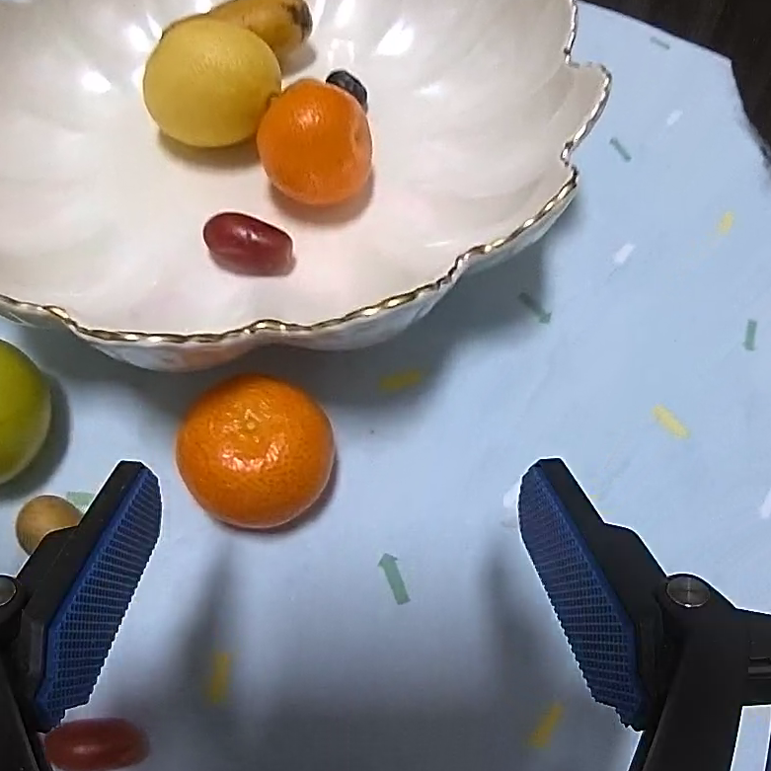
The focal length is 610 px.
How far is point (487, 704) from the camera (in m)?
0.144
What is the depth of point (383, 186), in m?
0.248
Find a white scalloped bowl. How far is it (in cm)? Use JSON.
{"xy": [13, 179], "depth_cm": 23.1}
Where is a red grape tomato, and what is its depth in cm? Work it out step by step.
Pixel: (248, 243)
Opposite edges: (203, 231), (293, 261)
Span in pixels = √((293 - 203)² + (261 - 231)²) = 95 px
Physical span ≈ 3.4 cm
Distance = focal length × physical span / span in pixels = 610 × 3.4 / 95 = 21.8 cm
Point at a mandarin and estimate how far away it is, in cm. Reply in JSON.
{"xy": [315, 140], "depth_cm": 20.9}
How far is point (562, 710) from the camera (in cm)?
14.0
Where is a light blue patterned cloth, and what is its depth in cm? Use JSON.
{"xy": [674, 317], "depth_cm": 21.3}
